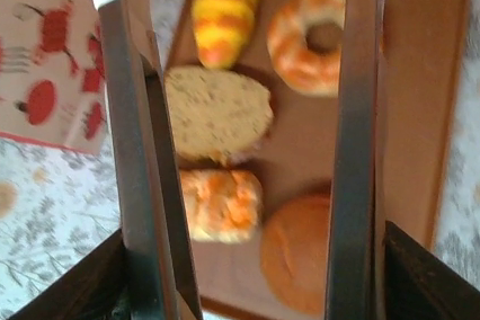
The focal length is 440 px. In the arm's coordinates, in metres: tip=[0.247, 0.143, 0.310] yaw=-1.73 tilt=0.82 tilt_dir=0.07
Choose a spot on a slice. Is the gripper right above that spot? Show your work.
Slice: pixel (220, 110)
Spot straight below the gripper: (339, 244)
Gap right in the image ~ -0.094 m
Gap up in the image ~ 0.117 m
Image right, in the arm's axes = (cos(yaw), sin(yaw)) = (cos(-1.73), sin(-1.73)) = (-0.159, -0.987)
Image up, in the arm's axes = (-sin(yaw), cos(yaw)) = (0.987, -0.159)
Move = gap right * image right + gap up * image up = -0.094 * (-0.159, -0.987) + 0.117 * (0.987, -0.159) = (0.130, 0.074) m
New position = tip + move = (0.247, 0.143) + (0.130, 0.074) = (0.377, 0.217) m
Length of the move = sqrt(0.130**2 + 0.074**2) = 0.150 m
Lined up (within 0.02 m)? 0.150 >= 0.02, so no
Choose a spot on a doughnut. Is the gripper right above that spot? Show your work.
Doughnut: pixel (308, 71)
Spot straight below the gripper: (339, 244)
Gap right in the image ~ -0.013 m
Gap up in the image ~ 0.144 m
Image right, in the arm's axes = (cos(yaw), sin(yaw)) = (cos(-1.73), sin(-1.73)) = (-0.159, -0.987)
Image up, in the arm's axes = (-sin(yaw), cos(yaw)) = (0.987, -0.159)
Move = gap right * image right + gap up * image up = -0.013 * (-0.159, -0.987) + 0.144 * (0.987, -0.159) = (0.144, -0.010) m
New position = tip + move = (0.247, 0.143) + (0.144, -0.010) = (0.391, 0.133) m
Length of the move = sqrt(0.144**2 + (-0.010)**2) = 0.144 m
Lined up (within 0.02 m)? 0.144 >= 0.02, so no
